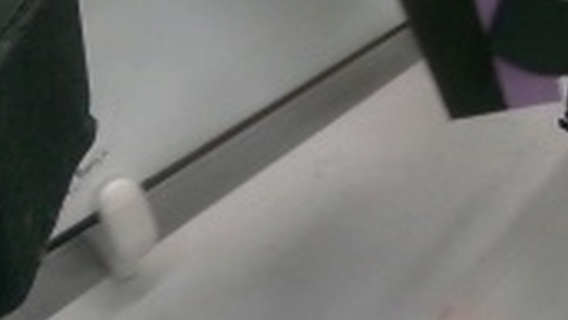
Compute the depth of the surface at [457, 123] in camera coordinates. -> 28.4cm.
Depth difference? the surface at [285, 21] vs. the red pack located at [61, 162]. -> The camera can't see the red pack from here.
